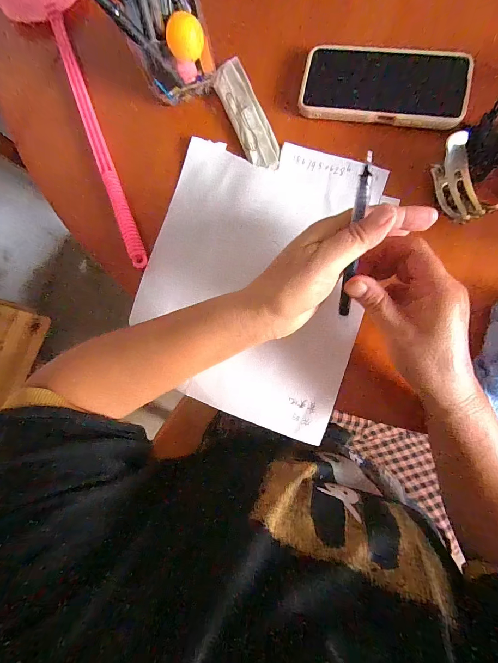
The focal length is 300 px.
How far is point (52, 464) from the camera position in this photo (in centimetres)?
25.3

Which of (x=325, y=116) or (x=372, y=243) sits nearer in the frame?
(x=372, y=243)

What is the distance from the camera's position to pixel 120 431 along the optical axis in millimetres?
299

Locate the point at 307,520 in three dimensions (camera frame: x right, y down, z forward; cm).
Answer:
(4.8, 15.6, 25.2)

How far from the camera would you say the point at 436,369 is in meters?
0.22

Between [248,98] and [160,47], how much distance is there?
0.328 ft

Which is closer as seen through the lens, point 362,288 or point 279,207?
point 362,288

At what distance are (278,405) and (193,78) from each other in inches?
14.90

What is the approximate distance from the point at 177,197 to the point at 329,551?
14.79 inches

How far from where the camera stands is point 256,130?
1.136ft

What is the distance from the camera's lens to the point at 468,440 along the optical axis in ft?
0.77

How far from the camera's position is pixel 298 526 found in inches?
9.67

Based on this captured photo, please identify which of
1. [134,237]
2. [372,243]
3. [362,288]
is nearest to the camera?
[372,243]

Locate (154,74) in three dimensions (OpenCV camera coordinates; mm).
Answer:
(-102, -277, 328)

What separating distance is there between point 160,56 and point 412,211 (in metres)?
0.30

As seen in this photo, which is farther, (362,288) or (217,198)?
(217,198)

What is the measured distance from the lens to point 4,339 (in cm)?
95.9

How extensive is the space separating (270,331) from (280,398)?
11.1 centimetres

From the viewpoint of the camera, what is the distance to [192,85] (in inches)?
13.77

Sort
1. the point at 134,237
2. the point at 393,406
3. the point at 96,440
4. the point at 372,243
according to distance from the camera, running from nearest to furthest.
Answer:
the point at 372,243 → the point at 96,440 → the point at 393,406 → the point at 134,237

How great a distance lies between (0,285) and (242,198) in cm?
109.7

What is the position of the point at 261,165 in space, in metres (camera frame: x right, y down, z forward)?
(0.015, -0.189, 0.346)

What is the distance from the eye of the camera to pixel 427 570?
0.23 meters
